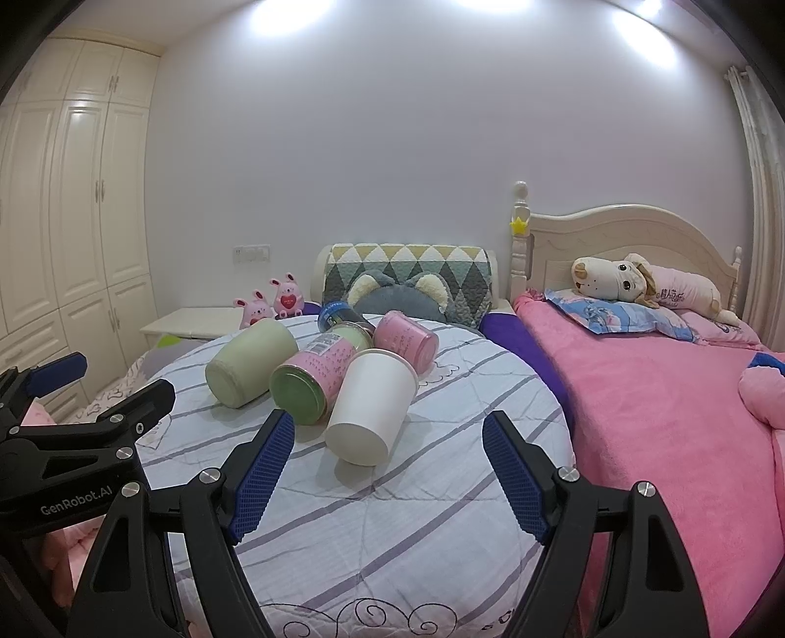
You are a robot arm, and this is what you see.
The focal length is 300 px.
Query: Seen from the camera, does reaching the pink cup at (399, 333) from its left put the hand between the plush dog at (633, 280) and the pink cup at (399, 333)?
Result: No
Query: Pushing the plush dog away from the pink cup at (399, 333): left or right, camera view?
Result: Right
